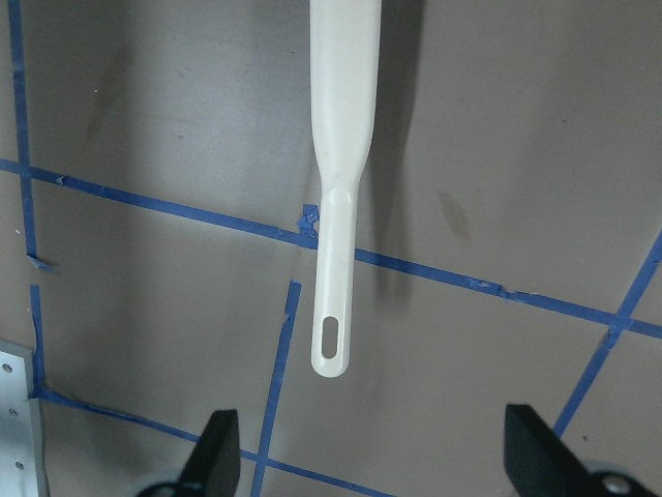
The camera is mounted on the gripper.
Tell me the distance from the viewpoint to the point at (x=257, y=227).
Answer:
Around 326 millimeters
If I'm looking through this camera, how far away is the point at (x=612, y=280)?
Answer:
Around 302 millimeters
Which is nearer in depth, the point at (x=42, y=334) or the point at (x=555, y=167)?
Answer:
The point at (x=555, y=167)
